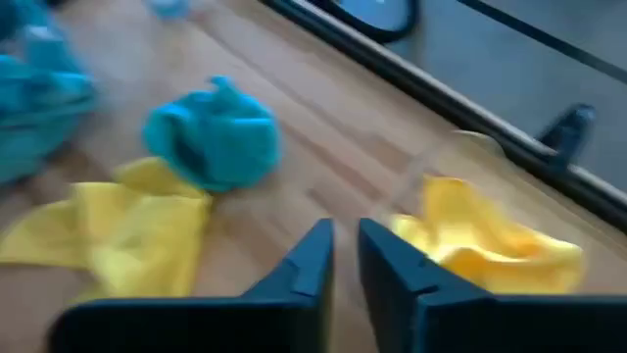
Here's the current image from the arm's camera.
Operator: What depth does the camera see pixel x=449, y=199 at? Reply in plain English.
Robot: It's about 29.6 cm away.
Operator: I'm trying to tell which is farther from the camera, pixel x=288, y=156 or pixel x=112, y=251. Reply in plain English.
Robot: The more distant is pixel x=288, y=156.
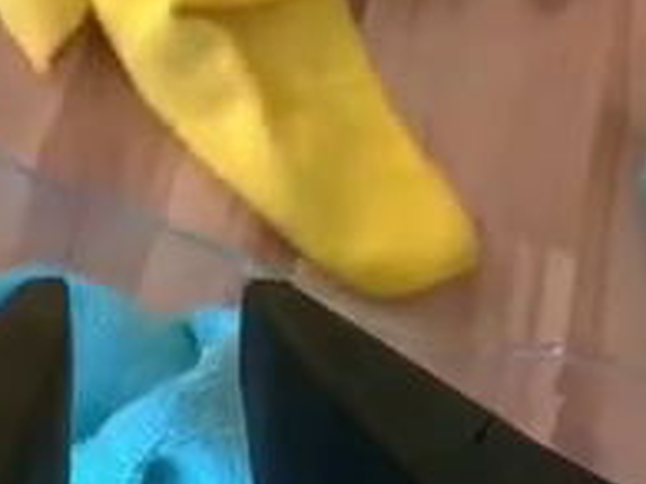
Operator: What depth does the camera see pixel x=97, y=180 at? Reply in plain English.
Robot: It's about 33.6 cm away.
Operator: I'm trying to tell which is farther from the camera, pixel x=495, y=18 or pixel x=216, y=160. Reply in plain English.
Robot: The more distant is pixel x=495, y=18.
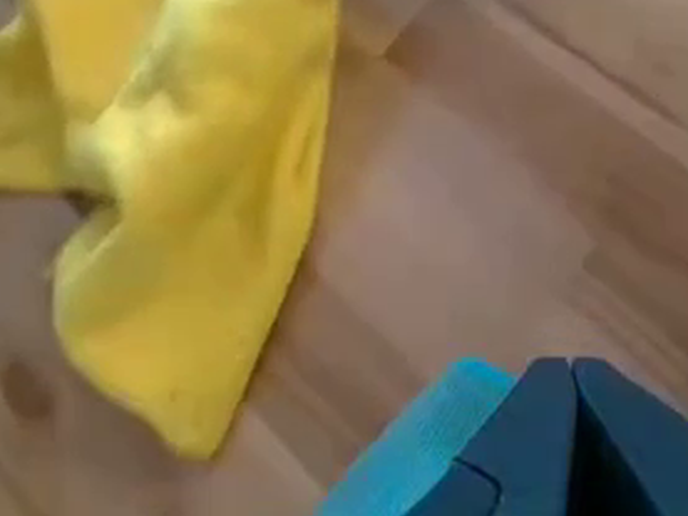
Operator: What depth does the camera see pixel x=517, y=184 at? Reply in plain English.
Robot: It's about 28.6 cm away.
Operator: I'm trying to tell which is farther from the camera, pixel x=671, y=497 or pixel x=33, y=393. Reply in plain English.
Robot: The more distant is pixel x=33, y=393.
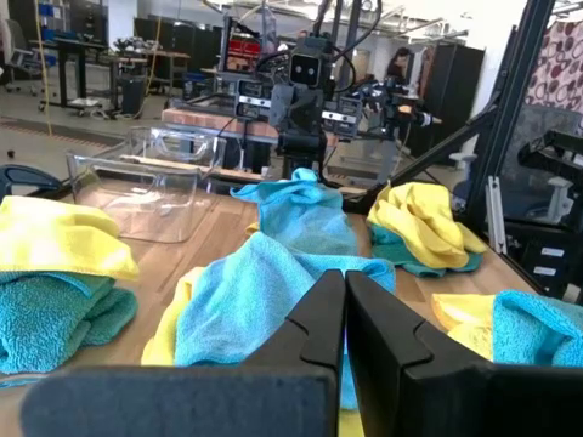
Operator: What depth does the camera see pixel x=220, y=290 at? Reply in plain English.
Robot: It's about 33.9 cm away.
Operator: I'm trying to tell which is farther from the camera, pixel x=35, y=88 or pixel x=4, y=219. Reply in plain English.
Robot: The more distant is pixel x=35, y=88.
